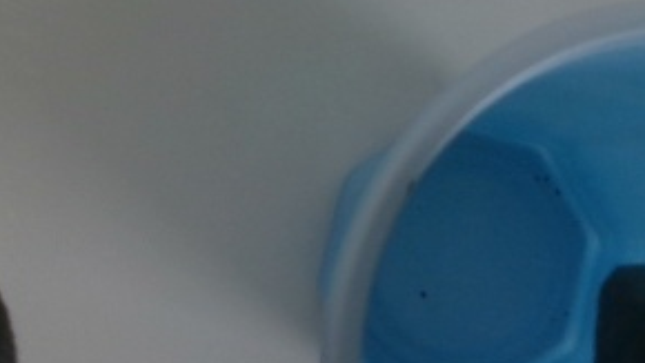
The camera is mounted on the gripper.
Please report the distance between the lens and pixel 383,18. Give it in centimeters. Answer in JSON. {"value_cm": 18.0}
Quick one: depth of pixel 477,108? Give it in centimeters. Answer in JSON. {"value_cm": 17.8}
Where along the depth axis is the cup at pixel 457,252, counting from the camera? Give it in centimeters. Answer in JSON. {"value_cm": 18.2}
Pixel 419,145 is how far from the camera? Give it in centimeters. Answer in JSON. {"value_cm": 18.0}
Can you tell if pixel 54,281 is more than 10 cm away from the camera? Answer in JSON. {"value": true}
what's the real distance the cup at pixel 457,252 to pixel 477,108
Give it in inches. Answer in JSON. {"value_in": 1.0}
